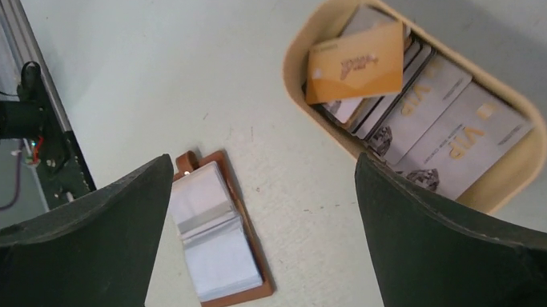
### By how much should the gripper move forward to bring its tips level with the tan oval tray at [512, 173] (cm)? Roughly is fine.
4

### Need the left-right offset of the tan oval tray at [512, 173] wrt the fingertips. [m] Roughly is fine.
right by 0.17

